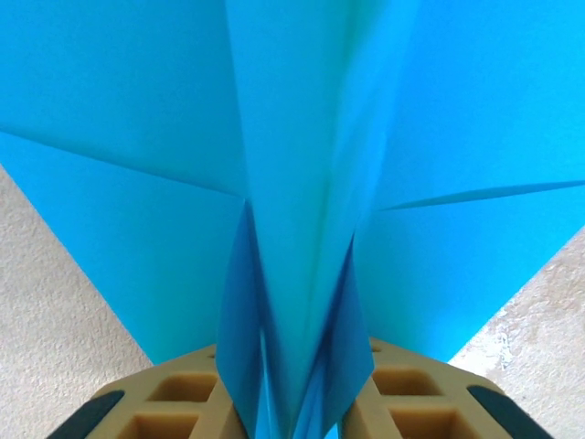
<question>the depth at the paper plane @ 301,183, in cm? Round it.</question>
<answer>~7 centimeters.</answer>
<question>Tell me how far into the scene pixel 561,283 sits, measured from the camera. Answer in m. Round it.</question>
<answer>~0.09 meters.</answer>
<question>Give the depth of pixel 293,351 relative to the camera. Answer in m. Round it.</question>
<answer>~0.08 meters.</answer>
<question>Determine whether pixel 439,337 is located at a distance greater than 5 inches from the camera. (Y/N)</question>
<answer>N.</answer>
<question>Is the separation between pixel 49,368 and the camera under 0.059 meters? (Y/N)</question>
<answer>N.</answer>
